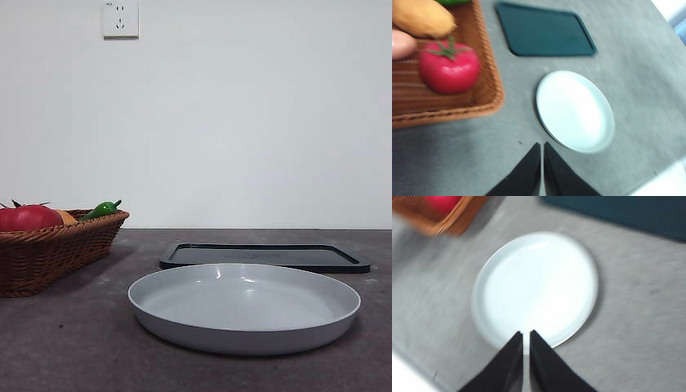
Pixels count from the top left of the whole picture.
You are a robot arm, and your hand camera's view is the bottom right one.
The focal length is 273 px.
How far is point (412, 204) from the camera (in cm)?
58.1
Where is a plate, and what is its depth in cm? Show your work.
Location: (536, 288)
Edge pixels: (472, 292), (597, 287)
Apparent size = sqrt((597 - 472)^2 + (292 - 287)^2) = 125 px
Real size ≈ 19.1 cm
Distance = focal length * real size / apparent size = 273 * 19.1 / 125 = 41.7 cm
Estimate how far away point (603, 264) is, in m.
0.39
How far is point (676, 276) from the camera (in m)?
0.35
